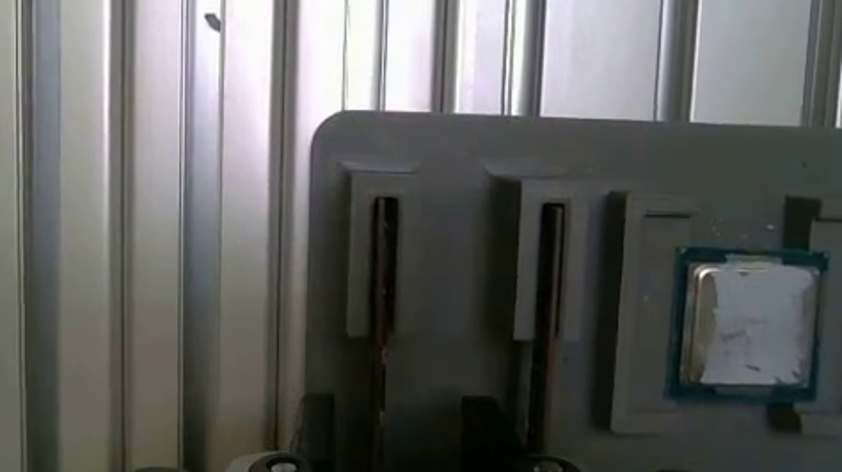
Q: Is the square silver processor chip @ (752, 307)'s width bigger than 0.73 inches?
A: Yes.
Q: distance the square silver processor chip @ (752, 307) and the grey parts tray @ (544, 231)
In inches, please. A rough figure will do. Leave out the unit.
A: 2
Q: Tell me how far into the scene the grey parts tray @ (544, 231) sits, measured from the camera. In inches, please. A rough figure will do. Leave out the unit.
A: 6
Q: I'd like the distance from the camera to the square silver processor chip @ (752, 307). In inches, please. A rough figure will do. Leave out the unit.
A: 6
